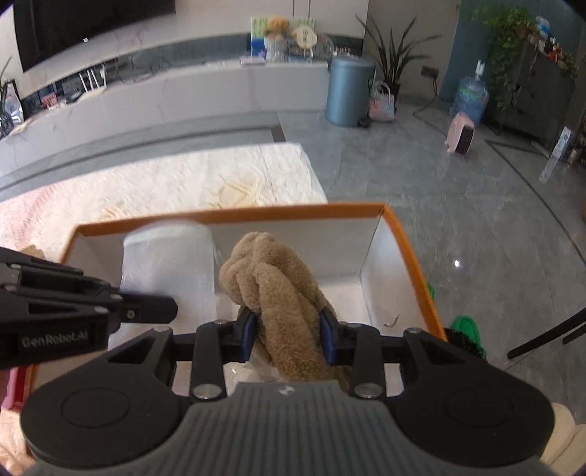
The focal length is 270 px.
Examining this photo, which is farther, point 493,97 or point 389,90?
point 493,97

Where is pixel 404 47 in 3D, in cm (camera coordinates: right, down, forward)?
(78.9, -137.4, 139.5)

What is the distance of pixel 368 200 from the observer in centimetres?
104.7

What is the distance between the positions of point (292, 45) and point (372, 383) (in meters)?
1.749

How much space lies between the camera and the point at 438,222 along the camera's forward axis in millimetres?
992

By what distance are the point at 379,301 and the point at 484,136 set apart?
2.158 m

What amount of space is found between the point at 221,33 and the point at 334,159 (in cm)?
108.0

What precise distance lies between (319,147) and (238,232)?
3.796 feet

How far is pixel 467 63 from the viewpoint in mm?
1465

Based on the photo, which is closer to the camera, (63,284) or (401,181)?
(63,284)

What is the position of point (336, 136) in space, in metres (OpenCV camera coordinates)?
(0.245, -0.586, 1.353)

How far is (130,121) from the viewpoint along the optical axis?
4.376 feet

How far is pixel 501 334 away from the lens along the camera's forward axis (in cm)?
67.9

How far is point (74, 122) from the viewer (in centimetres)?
119.4

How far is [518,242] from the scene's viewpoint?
36.94 inches

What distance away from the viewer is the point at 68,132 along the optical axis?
1227 millimetres

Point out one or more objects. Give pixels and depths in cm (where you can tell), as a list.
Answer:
- blue bin (350,92): 126.6 cm
- brown plush knot toy (278,271): 12.2 cm
- box (399,234): 21.5 cm
- white cloth (169,264)

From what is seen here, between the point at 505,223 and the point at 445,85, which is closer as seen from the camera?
the point at 505,223
